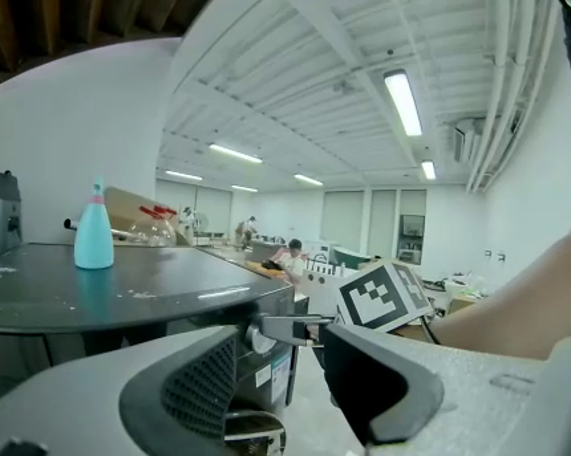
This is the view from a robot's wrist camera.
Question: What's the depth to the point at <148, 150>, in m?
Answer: Around 1.423 m.

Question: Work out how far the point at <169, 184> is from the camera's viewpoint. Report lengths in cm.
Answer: 586.5 cm or so.

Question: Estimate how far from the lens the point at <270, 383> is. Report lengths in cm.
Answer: I'd say 32.7 cm.

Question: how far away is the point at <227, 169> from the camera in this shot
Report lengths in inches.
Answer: Estimated at 216.1 in.

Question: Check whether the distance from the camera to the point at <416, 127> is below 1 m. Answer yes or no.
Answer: no

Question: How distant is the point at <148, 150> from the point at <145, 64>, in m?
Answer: It's about 0.759 m.

